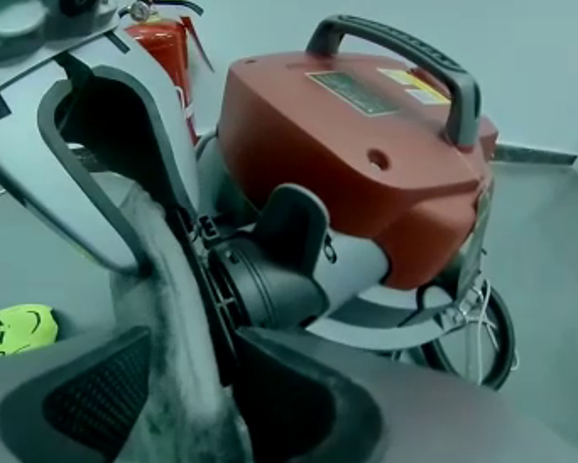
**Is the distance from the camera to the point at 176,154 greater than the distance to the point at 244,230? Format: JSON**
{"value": false}

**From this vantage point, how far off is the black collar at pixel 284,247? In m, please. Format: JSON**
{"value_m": 0.129}

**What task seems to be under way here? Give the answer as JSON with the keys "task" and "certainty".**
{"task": "working at or near a black round fitting on a machine", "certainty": "low"}

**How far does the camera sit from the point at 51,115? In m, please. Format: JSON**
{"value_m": 0.060}

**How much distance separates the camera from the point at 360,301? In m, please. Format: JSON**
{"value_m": 0.170}

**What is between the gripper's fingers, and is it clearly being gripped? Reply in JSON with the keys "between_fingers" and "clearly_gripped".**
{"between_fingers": "a long, pale grey object", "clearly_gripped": "unclear"}

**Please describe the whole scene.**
A gripper's dark fingers reach in from the bottom of the view, with a long pale grey object running between them. Beyond them is a machine with a red housing, a dark carrying handle and a black round fitting, with a dark cable or hose to its right. A red fire extinguisher stands behind it near a pale wall, and something bright yellow-green shows at the left edge.

